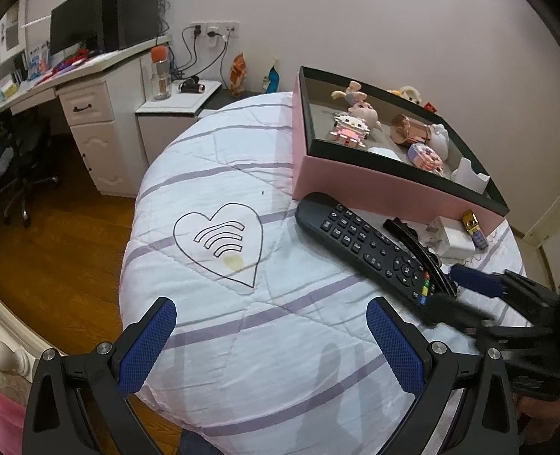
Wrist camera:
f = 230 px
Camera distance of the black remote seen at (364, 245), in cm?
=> 16.1 centimeters
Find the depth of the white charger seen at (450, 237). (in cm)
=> 18.2 centimeters
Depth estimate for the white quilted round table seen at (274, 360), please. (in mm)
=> 115 millimeters
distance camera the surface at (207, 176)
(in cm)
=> 18.8 centimeters
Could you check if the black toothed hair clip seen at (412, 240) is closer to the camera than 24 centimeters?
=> Yes
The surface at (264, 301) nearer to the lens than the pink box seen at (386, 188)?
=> Yes
